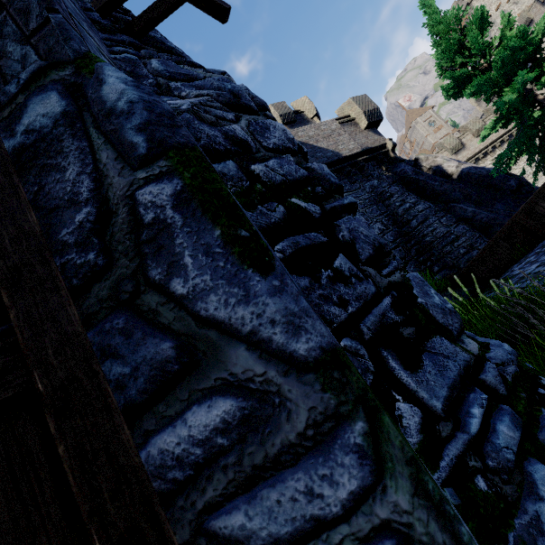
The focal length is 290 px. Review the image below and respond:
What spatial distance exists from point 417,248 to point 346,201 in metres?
12.0

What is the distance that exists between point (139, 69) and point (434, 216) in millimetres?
13268

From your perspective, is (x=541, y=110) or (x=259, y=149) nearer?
(x=259, y=149)

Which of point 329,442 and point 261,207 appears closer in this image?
point 329,442

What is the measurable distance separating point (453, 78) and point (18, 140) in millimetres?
16875

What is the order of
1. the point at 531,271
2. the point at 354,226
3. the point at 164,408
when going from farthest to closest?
the point at 531,271 → the point at 354,226 → the point at 164,408

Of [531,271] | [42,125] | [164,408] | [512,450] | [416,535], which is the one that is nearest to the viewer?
[416,535]

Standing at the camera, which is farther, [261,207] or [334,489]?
[261,207]

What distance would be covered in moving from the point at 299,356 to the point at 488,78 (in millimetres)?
16183

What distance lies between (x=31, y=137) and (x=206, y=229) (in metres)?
0.82

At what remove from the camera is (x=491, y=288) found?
327 inches

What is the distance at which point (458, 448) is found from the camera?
141 cm

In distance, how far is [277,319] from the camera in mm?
782

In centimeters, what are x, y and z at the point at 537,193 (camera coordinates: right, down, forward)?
(918, -274, 998)

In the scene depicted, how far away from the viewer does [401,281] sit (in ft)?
6.76

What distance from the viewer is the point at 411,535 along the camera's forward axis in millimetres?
632

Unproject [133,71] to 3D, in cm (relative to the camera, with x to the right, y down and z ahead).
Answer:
(-120, -174, 250)

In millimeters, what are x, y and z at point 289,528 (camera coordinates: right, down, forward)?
(39, 591, 667)

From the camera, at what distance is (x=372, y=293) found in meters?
1.83

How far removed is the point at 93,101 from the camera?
1048 millimetres

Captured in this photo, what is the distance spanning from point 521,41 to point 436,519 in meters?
16.3

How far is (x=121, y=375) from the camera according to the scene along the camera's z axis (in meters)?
0.83

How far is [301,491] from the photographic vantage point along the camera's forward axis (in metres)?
0.68
